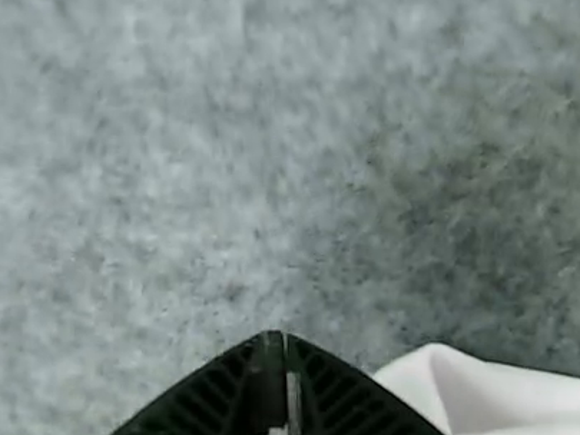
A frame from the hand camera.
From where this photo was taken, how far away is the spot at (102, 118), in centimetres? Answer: 11.3 cm
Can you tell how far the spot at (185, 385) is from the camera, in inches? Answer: 4.4 in
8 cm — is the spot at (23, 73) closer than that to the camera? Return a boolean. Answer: false
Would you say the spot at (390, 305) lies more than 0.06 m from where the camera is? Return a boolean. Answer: true
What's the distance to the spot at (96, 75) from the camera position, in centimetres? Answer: 11.0 cm
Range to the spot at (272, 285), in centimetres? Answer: 12.6 cm
